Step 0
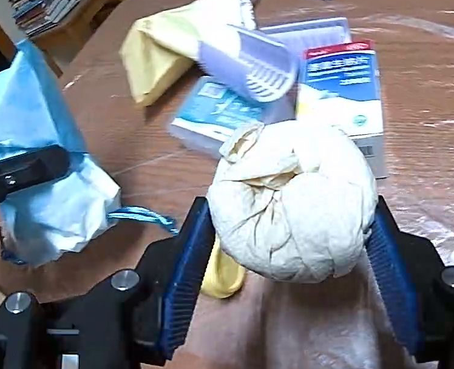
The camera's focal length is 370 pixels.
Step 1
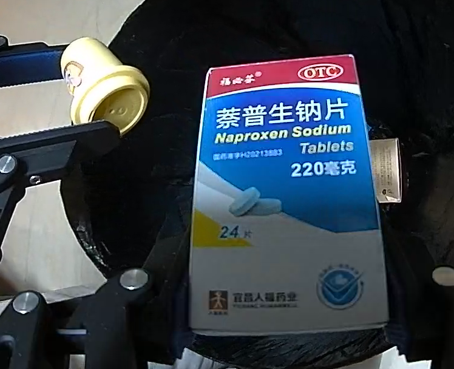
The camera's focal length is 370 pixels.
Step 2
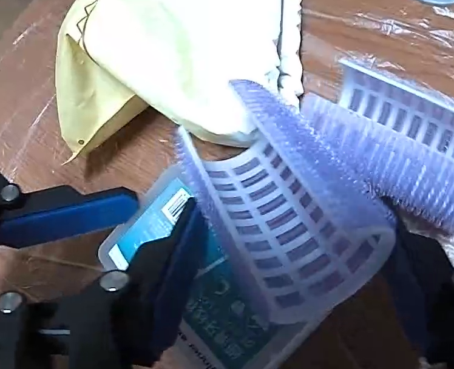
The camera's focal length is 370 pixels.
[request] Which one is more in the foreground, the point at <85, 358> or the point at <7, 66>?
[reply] Should be the point at <85, 358>.
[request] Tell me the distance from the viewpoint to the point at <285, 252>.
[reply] I'd say 10.1 cm.
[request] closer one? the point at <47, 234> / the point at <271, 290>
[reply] The point at <271, 290> is closer to the camera.
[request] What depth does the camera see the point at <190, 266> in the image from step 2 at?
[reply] I'd estimate 10.4 cm.
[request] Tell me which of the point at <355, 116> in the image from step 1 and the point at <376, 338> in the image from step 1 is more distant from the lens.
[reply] The point at <376, 338> in the image from step 1 lies farther out.
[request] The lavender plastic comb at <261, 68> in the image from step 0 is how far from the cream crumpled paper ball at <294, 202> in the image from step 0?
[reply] It's about 14.6 cm.
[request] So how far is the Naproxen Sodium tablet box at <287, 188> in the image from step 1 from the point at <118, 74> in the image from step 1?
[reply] Close to 8.2 cm.
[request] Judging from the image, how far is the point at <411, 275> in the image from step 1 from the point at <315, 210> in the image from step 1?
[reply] Roughly 2.7 cm in a straight line.
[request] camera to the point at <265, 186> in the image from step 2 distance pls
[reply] Around 11.8 cm.
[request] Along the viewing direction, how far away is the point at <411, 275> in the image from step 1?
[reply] Depth: 7.4 cm.
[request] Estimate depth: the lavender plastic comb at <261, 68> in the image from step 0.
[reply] It's 22.9 cm away.
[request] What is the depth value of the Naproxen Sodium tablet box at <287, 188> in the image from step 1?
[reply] 7.8 cm.
